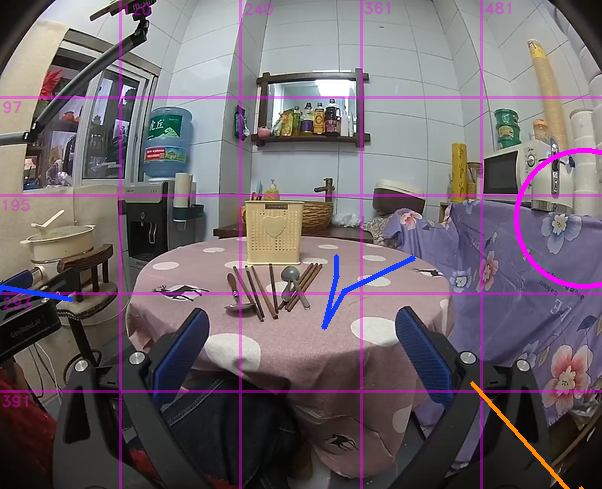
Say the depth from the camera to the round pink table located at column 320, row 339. 10.3 inches.
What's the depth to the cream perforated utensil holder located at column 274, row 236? 21.9 inches.
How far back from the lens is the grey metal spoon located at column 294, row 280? 17.3 inches.
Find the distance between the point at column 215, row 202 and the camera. 46.9 inches.
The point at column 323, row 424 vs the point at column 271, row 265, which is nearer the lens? The point at column 323, row 424.
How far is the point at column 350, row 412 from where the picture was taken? 10.7 inches.
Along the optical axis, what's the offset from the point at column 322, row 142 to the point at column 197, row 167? -9.0 inches.
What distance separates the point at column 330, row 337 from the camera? 10.4 inches.
